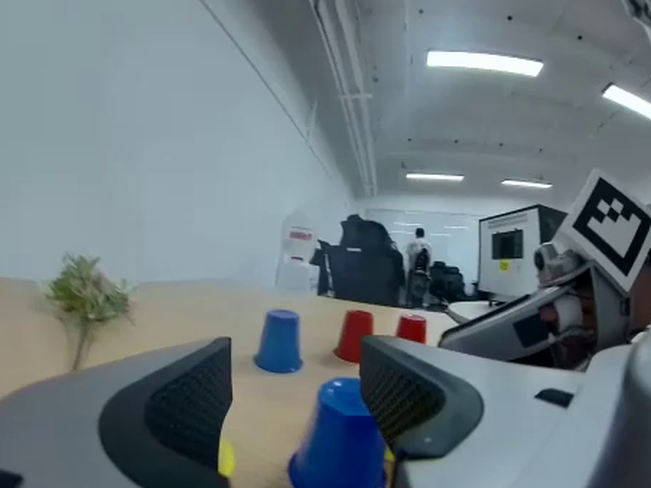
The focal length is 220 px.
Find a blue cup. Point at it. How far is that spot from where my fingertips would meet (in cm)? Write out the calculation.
Where the fingertips would meet: at (320, 330), depth: about 11.0 cm
Blue cup: at (277, 355), depth: about 27.3 cm
Forward = object depth - fingertip depth = 27.3 - 11.0 = 16.3 cm
Right of the fingertips: about -4.6 cm
Down from the fingertips: about 11.9 cm
Distance = sqrt(forward^2 + right^2 + down^2) = sqrt(16.3^2 + (-4.6)^2 + 11.9^2) = 20.7 cm
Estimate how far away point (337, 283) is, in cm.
136.5
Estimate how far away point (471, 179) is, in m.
4.777
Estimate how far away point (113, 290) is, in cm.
31.9
